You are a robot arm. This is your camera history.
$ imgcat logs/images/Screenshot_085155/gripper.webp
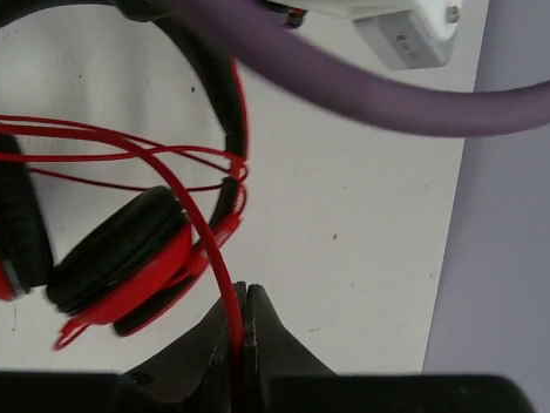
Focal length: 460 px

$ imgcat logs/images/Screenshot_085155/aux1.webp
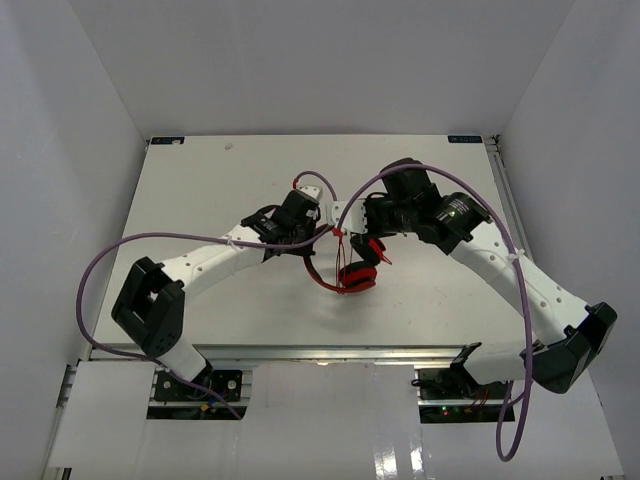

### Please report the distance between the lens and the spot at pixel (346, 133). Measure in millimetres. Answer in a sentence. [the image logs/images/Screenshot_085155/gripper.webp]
Seen from the camera, the spot at pixel (346, 133) lies at a depth of 499 millimeters.

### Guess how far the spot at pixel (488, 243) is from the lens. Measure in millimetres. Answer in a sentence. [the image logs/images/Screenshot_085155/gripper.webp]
The spot at pixel (488, 243) is at a depth of 607 millimeters.

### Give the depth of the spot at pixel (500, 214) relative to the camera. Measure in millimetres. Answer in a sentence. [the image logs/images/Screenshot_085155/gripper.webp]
As far as I can tell, the spot at pixel (500, 214) is 594 millimeters from the camera.

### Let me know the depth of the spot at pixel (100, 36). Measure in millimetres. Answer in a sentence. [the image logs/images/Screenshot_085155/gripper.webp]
The spot at pixel (100, 36) sits 342 millimeters from the camera.

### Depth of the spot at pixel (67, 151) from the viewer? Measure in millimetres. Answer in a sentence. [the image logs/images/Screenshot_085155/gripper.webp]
From the lens, the spot at pixel (67, 151) is about 341 millimeters away.

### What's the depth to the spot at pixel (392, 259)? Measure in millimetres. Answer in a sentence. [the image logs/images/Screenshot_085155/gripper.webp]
The camera depth at the spot at pixel (392, 259) is 585 millimeters.

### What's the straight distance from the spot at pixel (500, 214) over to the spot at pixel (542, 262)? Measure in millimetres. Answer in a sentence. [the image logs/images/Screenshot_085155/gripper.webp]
The actual distance between the spot at pixel (500, 214) and the spot at pixel (542, 262) is close to 78 millimeters.

